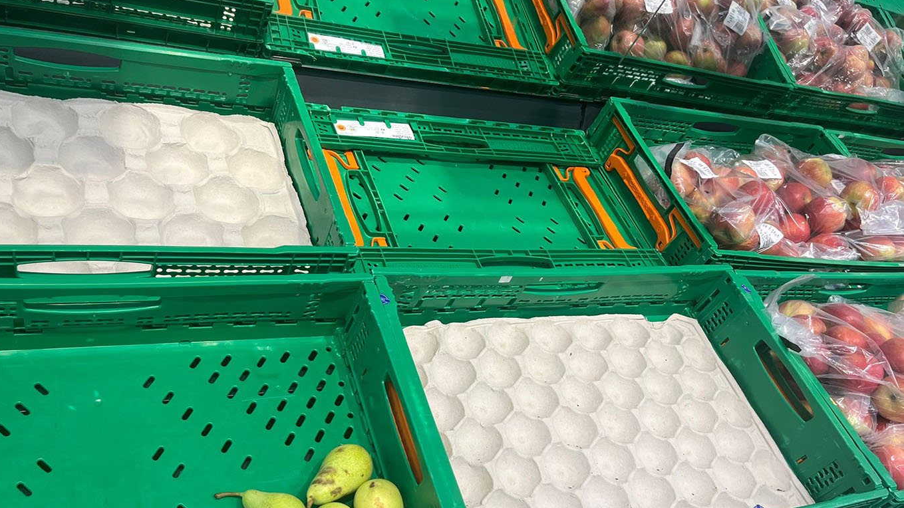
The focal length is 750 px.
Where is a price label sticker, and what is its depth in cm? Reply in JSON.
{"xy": [374, 129], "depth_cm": 124.4}
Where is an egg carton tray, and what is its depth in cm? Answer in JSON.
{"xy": [594, 431], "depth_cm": 102.2}
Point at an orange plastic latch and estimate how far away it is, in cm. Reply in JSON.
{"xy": [595, 205], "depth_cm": 136.3}
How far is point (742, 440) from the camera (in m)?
1.101
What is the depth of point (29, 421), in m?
0.834
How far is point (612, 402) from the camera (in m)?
1.067
